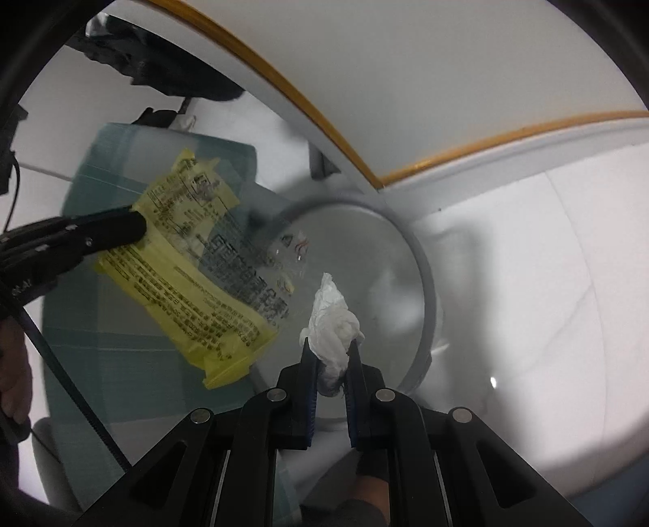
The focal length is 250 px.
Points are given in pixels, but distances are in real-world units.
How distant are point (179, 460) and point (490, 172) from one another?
0.40 metres

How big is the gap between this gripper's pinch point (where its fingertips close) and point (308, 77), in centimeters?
18.7

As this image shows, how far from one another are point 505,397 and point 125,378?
0.49 meters

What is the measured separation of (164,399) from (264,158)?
2.281ft

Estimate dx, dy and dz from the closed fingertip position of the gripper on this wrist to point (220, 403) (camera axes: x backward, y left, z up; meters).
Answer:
(-0.077, 0.107, -0.082)

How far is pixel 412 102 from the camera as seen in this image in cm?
17.0

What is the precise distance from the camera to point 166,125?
1.02 meters

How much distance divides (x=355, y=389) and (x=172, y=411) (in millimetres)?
184

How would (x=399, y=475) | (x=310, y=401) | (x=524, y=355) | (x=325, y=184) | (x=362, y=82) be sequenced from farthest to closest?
(x=325, y=184)
(x=524, y=355)
(x=362, y=82)
(x=310, y=401)
(x=399, y=475)

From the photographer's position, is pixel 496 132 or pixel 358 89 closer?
pixel 358 89

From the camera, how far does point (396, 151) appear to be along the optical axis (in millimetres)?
233

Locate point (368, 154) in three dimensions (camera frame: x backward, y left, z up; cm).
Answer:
(-23.5, -4.0, 13.3)

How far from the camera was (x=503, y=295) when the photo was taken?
0.32 metres

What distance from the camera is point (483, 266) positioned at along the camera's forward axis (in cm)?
34.1

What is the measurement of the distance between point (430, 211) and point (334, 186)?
234mm

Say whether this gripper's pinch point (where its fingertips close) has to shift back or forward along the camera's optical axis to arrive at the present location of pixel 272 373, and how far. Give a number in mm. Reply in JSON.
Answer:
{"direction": "forward", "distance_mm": 123}

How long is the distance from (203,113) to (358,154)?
61.98 inches

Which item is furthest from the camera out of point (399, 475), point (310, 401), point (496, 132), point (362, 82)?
point (496, 132)

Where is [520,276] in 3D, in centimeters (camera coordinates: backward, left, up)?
(-30.6, -29.5, 0.7)

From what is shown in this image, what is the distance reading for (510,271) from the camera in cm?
31.5

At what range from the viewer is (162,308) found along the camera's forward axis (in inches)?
4.84

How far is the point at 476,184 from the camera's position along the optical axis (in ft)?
0.99

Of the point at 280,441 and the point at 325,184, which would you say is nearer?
the point at 280,441

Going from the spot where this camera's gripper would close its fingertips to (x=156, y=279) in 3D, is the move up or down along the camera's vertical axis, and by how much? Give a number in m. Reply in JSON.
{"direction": "up", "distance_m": 0.038}

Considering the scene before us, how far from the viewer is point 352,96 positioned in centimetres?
16.2

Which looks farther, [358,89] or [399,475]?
[358,89]

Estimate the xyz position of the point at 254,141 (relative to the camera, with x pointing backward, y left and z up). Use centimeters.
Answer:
(-72.6, 25.5, 47.3)
